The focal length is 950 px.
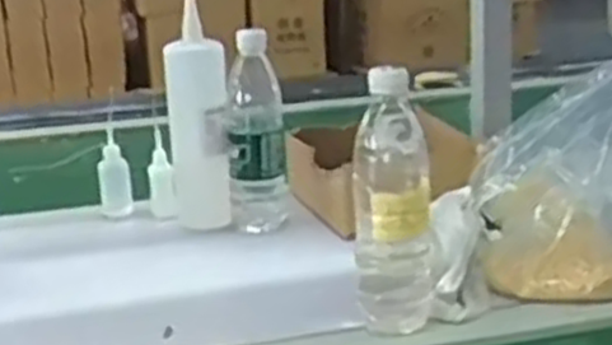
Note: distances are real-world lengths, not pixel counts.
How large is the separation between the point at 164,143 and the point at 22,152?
0.486 meters

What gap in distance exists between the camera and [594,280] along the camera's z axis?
2.770ft

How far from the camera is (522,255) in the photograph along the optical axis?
0.994 m

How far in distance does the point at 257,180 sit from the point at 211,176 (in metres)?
0.065

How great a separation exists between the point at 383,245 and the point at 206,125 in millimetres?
332

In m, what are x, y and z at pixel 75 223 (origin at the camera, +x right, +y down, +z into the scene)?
(-0.269, 0.060, 1.110)

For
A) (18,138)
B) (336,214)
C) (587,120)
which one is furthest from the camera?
(18,138)

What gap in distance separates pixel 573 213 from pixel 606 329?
0.131m

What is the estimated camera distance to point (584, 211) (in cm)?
94.5

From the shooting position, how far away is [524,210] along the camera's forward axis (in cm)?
98.6

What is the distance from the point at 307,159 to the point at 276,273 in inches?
5.36

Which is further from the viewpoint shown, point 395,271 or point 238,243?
point 238,243

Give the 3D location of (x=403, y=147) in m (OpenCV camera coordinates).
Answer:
(0.079, -0.020, 0.768)

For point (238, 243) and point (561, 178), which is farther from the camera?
point (238, 243)

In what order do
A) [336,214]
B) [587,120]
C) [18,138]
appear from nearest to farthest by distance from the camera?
1. [587,120]
2. [336,214]
3. [18,138]

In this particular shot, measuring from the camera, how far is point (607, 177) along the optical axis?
95.7cm

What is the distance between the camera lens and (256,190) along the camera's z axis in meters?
1.032

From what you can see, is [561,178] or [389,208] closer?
[389,208]

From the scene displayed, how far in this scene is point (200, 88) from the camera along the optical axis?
3.421 ft

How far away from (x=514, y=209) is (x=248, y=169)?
0.285m

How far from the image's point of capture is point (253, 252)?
106.1cm

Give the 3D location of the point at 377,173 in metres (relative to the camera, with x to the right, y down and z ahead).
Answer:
(0.058, 0.001, 0.779)

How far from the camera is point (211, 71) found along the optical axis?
1038 millimetres
